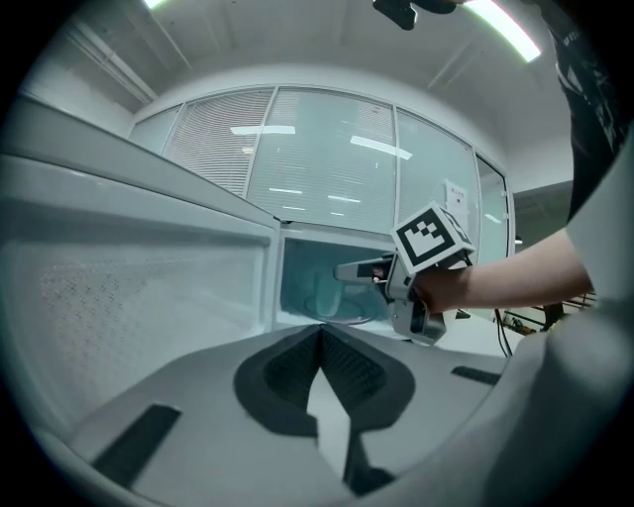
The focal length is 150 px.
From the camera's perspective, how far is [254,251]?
202 millimetres

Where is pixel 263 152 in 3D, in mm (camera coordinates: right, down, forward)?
(-406, -743, 944)

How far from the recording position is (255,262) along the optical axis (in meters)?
0.209

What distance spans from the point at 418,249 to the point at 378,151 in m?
1.208

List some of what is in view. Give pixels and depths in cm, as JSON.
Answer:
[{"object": "cup", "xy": [327, 294], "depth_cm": 32.7}]

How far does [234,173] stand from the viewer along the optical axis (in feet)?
3.081

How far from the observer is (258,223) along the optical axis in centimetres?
18.7

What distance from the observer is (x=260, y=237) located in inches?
7.89

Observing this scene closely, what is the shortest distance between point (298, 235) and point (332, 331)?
0.214 m

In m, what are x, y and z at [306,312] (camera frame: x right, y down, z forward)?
(-0.027, 0.142, 0.339)

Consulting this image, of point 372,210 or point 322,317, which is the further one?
point 372,210

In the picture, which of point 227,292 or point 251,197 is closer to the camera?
point 227,292

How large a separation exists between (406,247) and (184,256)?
0.214m

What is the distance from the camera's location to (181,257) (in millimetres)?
89

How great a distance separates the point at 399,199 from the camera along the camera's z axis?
1.008 metres

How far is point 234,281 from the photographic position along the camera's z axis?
16.4 centimetres

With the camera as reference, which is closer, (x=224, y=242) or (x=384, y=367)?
(x=384, y=367)

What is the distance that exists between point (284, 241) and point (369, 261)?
163 mm
